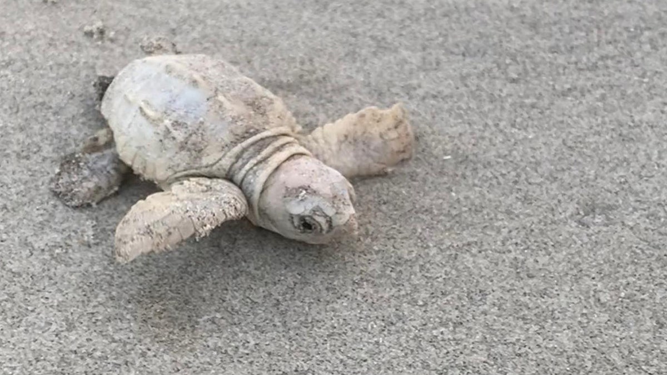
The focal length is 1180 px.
Tell me the distance from the camera to the sea turtle hatchling. Report lengths in centimeters. Reply in plain English.
Answer: I'd estimate 23.2cm.
What's the distance to the surface at (322, 81) from the camera position? Report lengths in centimeters. Reply in plain English.
Answer: About 26.8cm from the camera.
How far into the scene is the surface at (230, 179), counting from the camera? Report lengths in centimeters. Reply in plain English.
Answer: 23.4cm or so.
Depth estimate for the surface at (498, 185), please. Report lengths in centimeters. Reply in plain English.
Answer: It's about 24.6cm away.
How far off is the surface at (559, 74) from whoever took this picture? Report lengths in centimeters. Reply in plain English.
Answer: Estimated at 26.9cm.
Please estimate how far the sea turtle hatchling at (224, 155) lies from the surface at (559, 74). Report lengths in centimeters. Reply in plain English.
Answer: Around 8.4cm.
